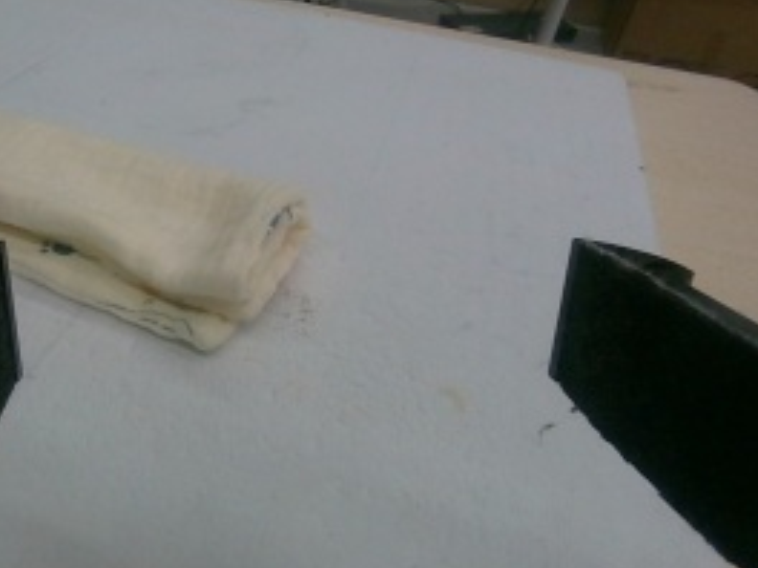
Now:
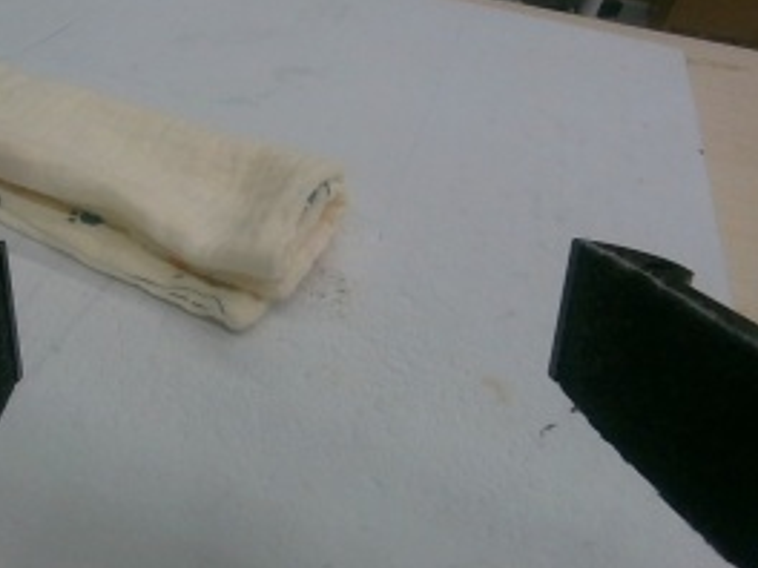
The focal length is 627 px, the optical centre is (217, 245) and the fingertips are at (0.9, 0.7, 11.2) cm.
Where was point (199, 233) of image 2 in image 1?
[168, 260]
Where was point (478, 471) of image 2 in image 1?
[437, 477]
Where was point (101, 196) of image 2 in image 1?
[74, 227]
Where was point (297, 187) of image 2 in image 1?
[260, 213]
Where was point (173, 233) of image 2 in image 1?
[144, 261]
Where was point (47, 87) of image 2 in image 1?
[19, 123]
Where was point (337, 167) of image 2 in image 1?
[299, 192]
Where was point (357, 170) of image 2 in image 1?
[318, 195]
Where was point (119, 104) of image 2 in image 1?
[89, 139]
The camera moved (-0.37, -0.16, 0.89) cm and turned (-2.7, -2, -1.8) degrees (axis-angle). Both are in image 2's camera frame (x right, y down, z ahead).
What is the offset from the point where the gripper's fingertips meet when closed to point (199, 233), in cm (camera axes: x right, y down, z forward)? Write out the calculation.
In image 1: (168, 260)
Lens distortion: small
Corrected for the turn = (168, 260) rotated by (2.7, 2, 1.8) degrees = (190, 229)
Shift in x = 190 - 199 = -9 px, too small to triangulate
Depth by eye ≈ 20.2 cm
Right of the camera = (x - centre x) × depth / focal length = (199 - 217) × 20.2 / 627 = -0.6 cm
Down from the camera = (y - centre y) × depth / focal length = (233 - 245) × 20.2 / 627 = -0.4 cm
From the fingertips = (right, down, depth) - fingertips = (-0.6, -0.4, 20.2) - (0.9, 0.7, 11.2) = (-1.5, -1.1, 9.0) cm
Would the fingertips close on that exact spot? no
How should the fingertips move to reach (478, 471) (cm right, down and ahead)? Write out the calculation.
In image 1: (437, 477)
Lens distortion: small
Corrected for the turn = (437, 477) rotated by (2.7, 2, 1.8) degrees = (451, 454)
Shift in x = 451 - 478 = -27 px
Pixels from centre = 451 - 217 = 234 px
Depth = (focal length × move right - pixels from centre × move ahead) / shift = (627 × (-0.37) - 234 × 0.89) / (-27) = (-231.99 - 208.26) / (-27) = -440.25 / (-27) = 16.3 cm
Right of the camera = (x - centre x) × depth / focal length = (478 - 217) × 16.3 / 627 = 6.8 cm
Down from the camera = (y - centre y) × depth / focal length = (471 - 245) × 16.3 / 627 = 5.9 cm
From the fingertips = (right, down, depth) - fingertips = (6.8, 5.9, 16.3) - (0.9, 0.7, 11.2) = (5.9, 5.2, 5.1) cm
Would the fingertips close on that exact spot? no
